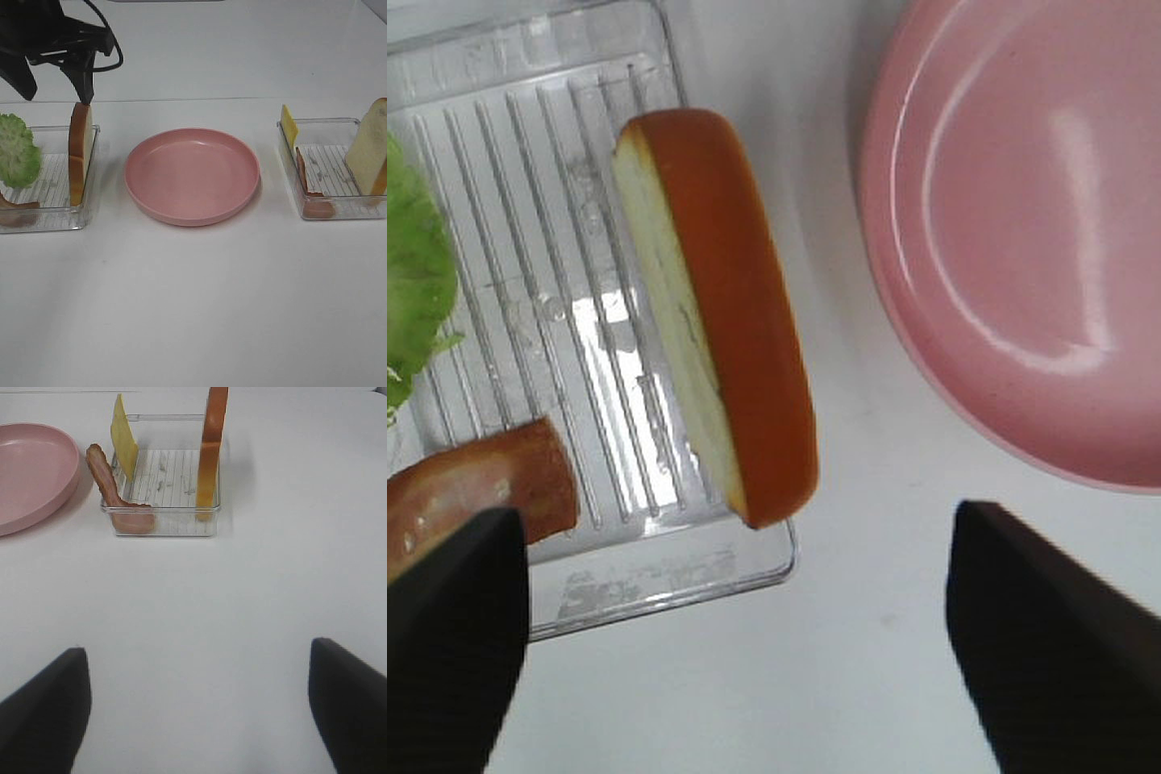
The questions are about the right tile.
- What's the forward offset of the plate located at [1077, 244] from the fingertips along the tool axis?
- 18.0 cm
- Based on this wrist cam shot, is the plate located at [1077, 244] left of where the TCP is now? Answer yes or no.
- no
